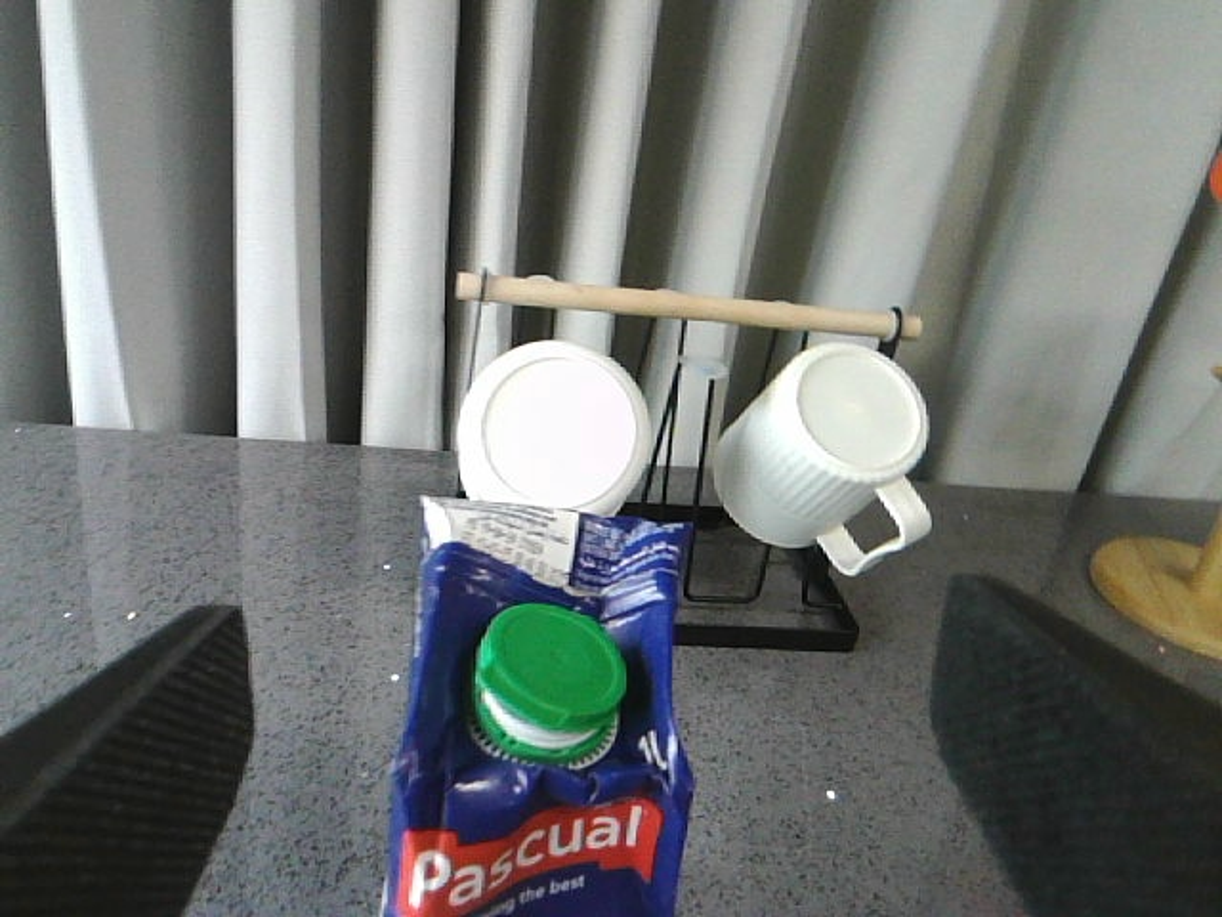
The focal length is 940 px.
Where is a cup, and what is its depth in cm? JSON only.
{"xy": [829, 440], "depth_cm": 43.4}
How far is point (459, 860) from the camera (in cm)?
16.7
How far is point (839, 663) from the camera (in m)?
0.508
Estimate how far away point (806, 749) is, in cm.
44.8
